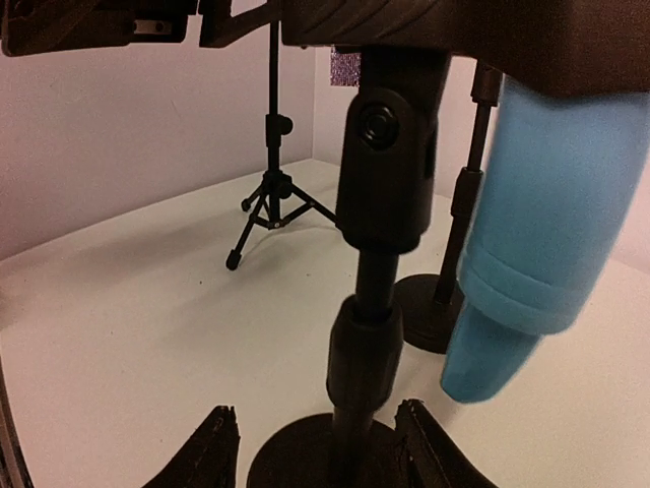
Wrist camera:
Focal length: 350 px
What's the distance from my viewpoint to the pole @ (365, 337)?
About 10.4 centimetres.
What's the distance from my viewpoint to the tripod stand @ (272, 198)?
About 44.2 centimetres.
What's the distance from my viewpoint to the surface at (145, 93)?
About 49.0 centimetres.
